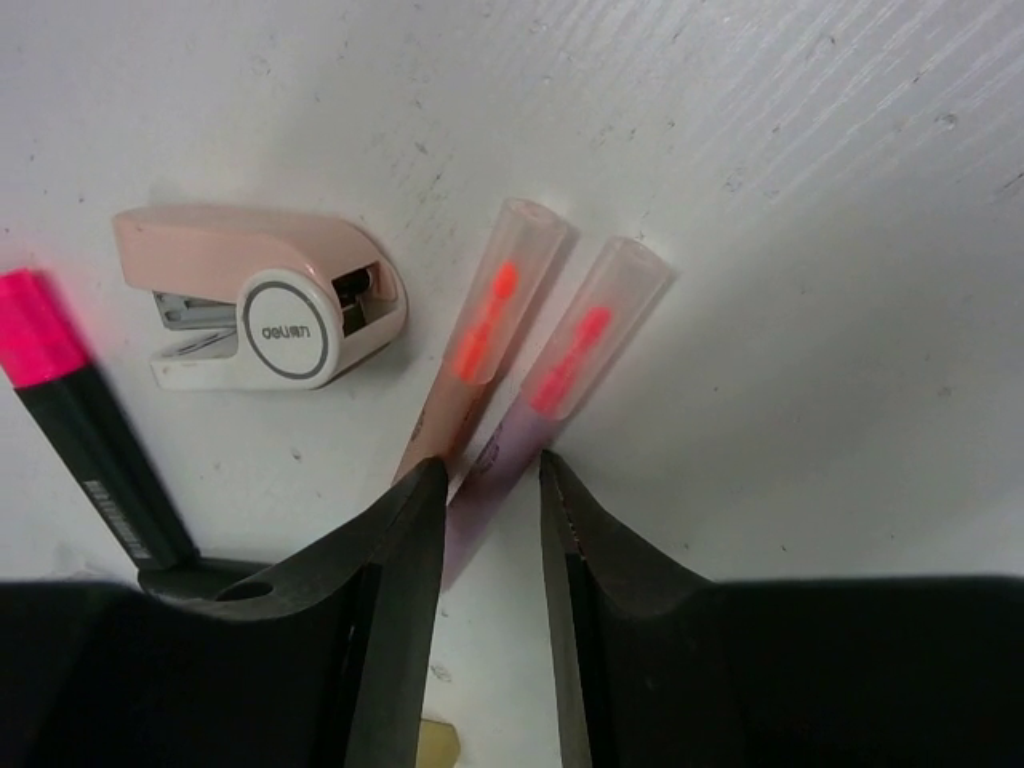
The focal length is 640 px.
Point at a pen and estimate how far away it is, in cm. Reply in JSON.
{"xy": [628, 276], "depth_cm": 12.4}
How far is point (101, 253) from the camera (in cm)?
17.6
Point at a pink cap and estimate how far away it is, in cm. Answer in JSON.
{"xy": [40, 344], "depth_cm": 18.6}
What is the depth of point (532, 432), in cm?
14.5
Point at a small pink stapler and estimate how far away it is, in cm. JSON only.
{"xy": [296, 295], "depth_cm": 12.3}
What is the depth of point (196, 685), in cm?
4.2
